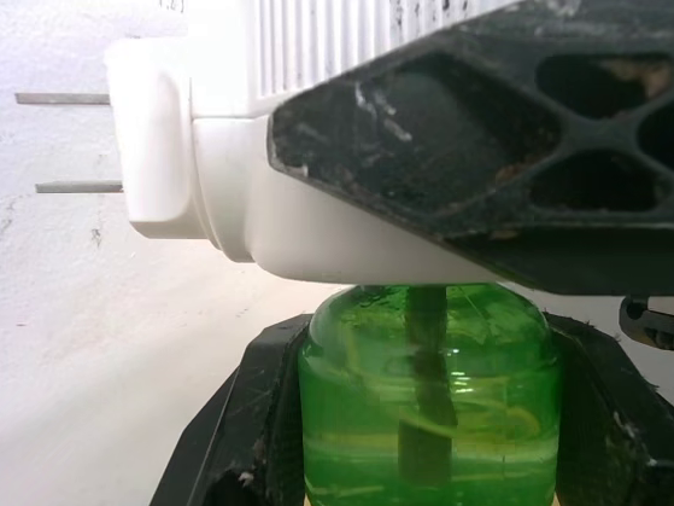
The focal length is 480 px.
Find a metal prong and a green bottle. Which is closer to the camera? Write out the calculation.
Metal prong: at (22, 97), depth ≈ 15.3 cm
Green bottle: at (429, 383), depth ≈ 6.5 cm
Depths: 6.5 < 15.3
Closer to the camera: green bottle
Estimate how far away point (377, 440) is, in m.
0.07
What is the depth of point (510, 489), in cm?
6.7
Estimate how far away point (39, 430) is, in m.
0.20
